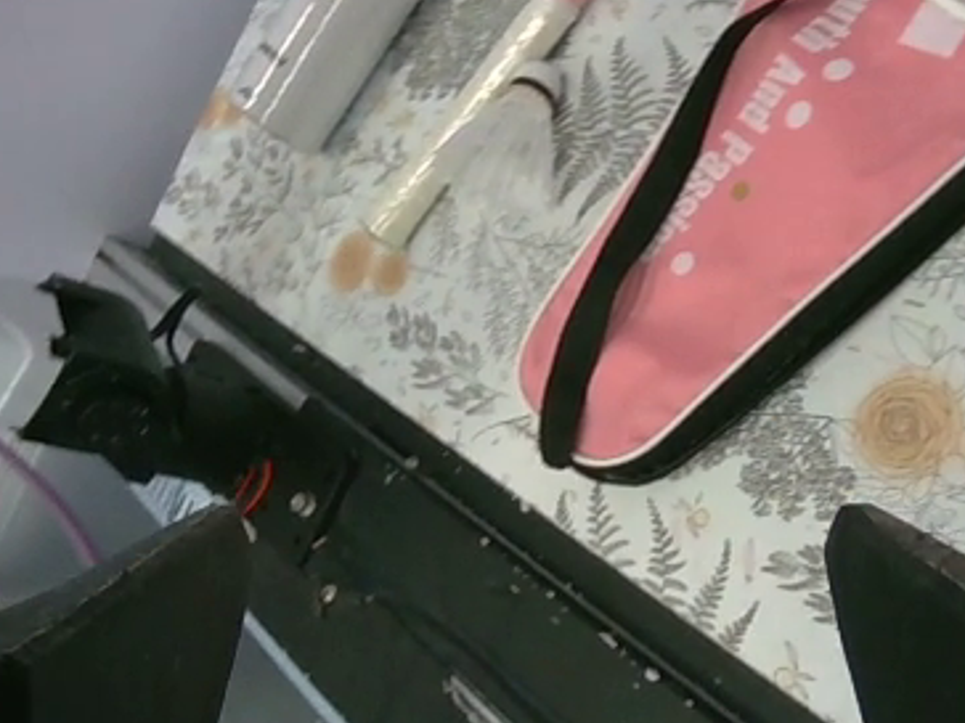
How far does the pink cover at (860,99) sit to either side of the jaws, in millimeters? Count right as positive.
+129
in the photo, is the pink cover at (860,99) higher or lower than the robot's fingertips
higher
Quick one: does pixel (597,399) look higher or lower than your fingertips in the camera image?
higher
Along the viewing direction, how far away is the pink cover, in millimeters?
413
